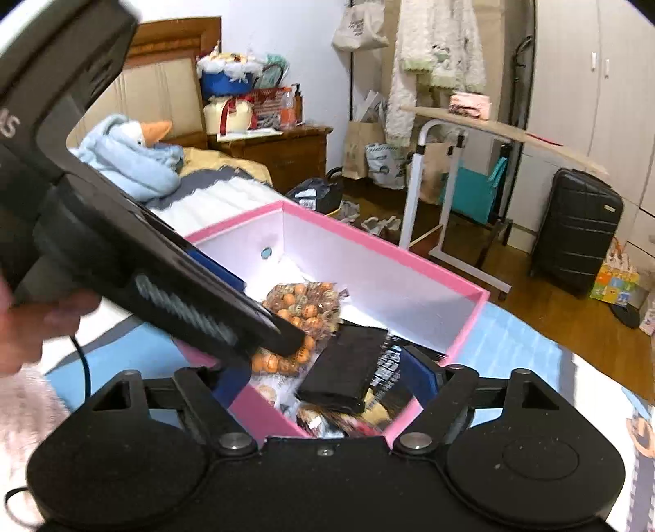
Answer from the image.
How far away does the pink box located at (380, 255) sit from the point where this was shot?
about 31.9 centimeters

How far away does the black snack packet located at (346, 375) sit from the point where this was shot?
about 22.4 centimeters

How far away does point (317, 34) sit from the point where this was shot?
about 115.3 centimeters

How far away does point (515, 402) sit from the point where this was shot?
about 6.4 centimeters

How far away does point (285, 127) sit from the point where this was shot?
about 100.7 centimeters

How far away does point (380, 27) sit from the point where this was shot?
about 105.3 centimeters

